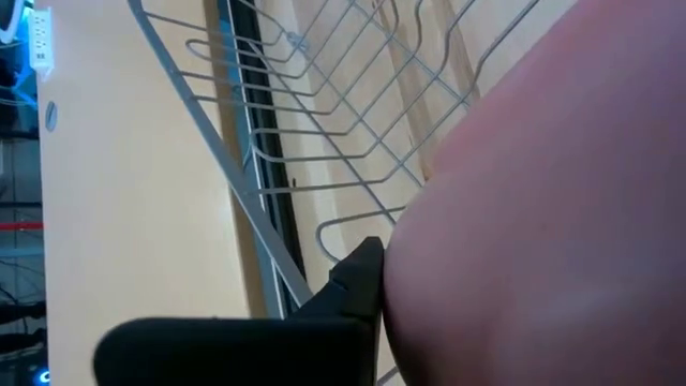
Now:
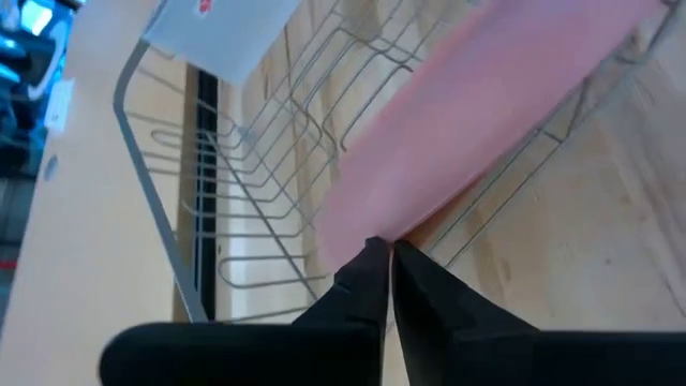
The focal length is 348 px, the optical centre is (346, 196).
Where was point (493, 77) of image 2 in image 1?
out of view
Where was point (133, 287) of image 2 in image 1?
[183, 241]
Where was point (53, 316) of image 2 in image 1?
[94, 276]
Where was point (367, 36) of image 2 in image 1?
out of view
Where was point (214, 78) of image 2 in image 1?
out of view
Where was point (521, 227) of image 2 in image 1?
out of view
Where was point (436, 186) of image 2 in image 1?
out of view
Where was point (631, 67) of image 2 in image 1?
out of view
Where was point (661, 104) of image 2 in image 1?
out of view
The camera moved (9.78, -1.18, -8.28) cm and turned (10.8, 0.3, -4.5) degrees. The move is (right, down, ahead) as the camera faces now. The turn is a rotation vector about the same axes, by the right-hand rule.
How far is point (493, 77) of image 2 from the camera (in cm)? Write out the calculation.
In image 1: out of view, so can't triangulate
Estimated depth ≈ 11.5 cm
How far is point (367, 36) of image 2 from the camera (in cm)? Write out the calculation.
In image 1: out of view, so can't triangulate
Estimated depth ≈ 36.9 cm
